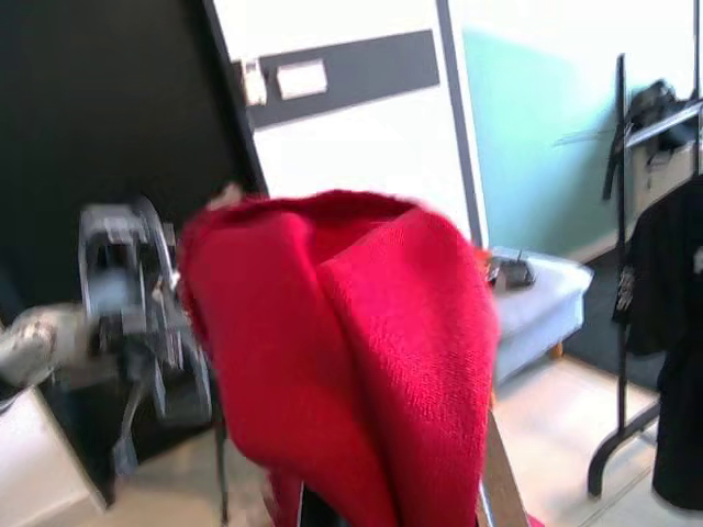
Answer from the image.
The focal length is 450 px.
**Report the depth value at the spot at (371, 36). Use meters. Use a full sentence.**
Along the camera's viewing axis, the spot at (371, 36) is 1.51 m out.

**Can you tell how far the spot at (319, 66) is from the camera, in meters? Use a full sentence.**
The distance between the lens and the spot at (319, 66) is 1.45 m.

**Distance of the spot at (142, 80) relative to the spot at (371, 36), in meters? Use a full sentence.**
The actual distance between the spot at (371, 36) and the spot at (142, 80) is close to 0.75 m.

